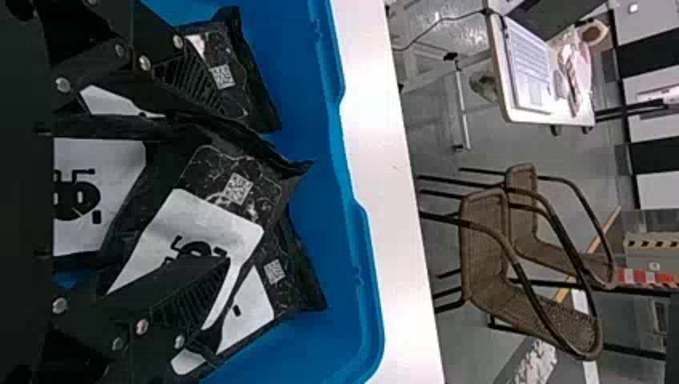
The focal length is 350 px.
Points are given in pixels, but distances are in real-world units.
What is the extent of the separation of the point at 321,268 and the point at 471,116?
7.575 ft

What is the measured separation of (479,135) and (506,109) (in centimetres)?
164.7

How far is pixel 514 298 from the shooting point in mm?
1333

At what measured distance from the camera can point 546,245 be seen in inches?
63.86

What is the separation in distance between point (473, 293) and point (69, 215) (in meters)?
1.288

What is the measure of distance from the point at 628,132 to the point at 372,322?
974.1cm

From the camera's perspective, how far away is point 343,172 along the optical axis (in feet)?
0.841

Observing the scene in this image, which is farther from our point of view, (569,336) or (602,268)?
(602,268)

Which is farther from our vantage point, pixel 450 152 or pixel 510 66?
pixel 450 152

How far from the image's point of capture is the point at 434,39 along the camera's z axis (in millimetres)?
2082

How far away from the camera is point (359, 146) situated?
37.5 centimetres

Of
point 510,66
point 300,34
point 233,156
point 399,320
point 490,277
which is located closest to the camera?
point 233,156

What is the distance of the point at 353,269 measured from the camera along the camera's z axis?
254mm

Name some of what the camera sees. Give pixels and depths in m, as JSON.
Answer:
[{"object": "overlapping black pouch", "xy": [228, 181], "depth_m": 0.196}]

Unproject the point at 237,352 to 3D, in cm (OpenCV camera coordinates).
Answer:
(-7.8, 11.9, 25.3)

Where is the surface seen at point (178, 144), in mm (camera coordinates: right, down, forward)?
(-89, -24, 185)

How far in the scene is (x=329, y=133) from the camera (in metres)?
0.251

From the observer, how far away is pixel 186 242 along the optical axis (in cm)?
18.5
